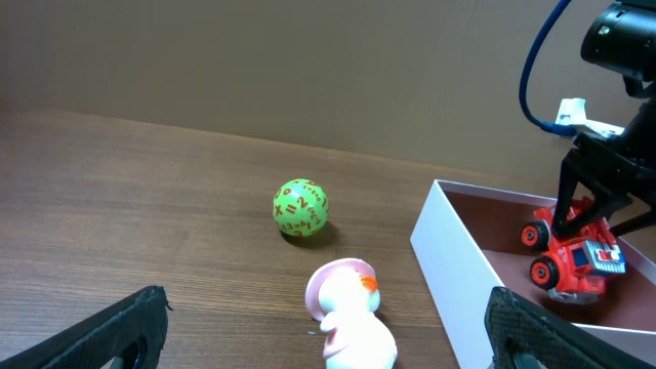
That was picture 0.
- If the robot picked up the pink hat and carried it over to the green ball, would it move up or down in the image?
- up
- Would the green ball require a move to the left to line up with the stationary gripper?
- nope
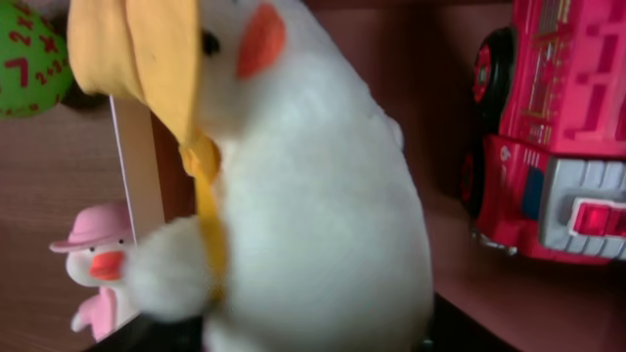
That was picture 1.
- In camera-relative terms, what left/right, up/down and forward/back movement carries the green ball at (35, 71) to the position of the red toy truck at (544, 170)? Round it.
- 21 centimetres to the right / 5 centimetres down / 8 centimetres back
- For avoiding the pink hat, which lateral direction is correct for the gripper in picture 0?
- left
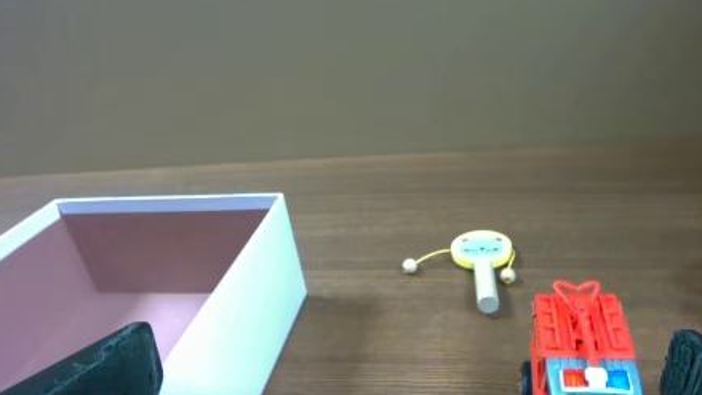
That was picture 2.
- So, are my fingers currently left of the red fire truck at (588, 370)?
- yep
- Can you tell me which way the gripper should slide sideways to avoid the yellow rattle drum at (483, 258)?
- left
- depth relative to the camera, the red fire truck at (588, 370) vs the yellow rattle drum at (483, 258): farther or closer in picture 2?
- closer
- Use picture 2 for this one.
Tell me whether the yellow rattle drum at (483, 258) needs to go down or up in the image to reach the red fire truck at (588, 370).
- down
